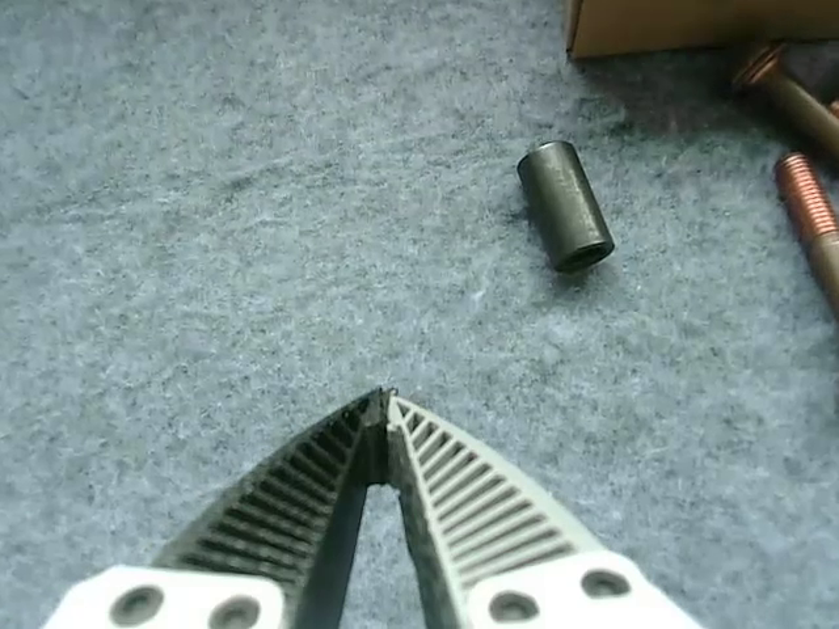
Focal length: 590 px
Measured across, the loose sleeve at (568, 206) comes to 1.8 centimeters.
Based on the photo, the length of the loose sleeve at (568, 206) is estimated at 3.7 centimeters.
